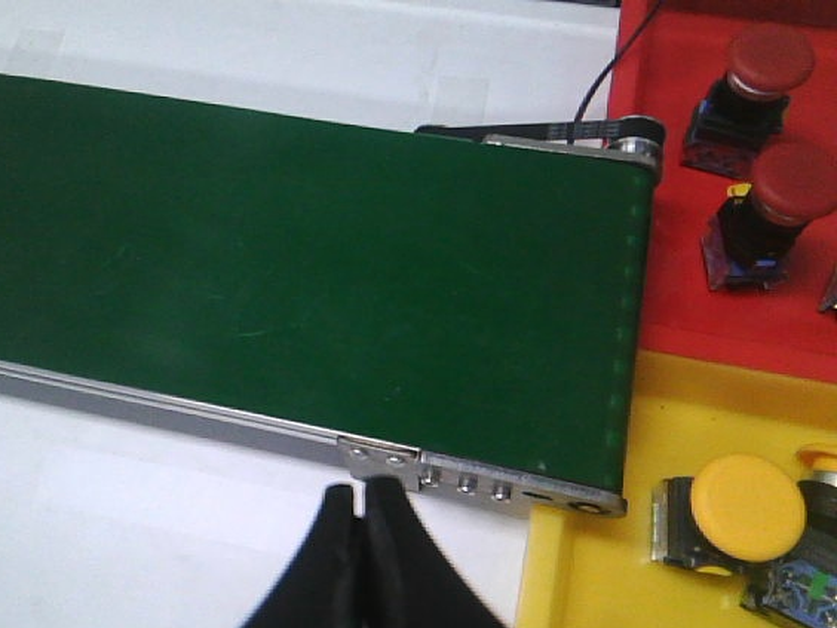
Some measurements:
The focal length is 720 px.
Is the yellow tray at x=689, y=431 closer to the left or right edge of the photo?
right
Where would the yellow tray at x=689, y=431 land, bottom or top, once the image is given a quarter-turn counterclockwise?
top
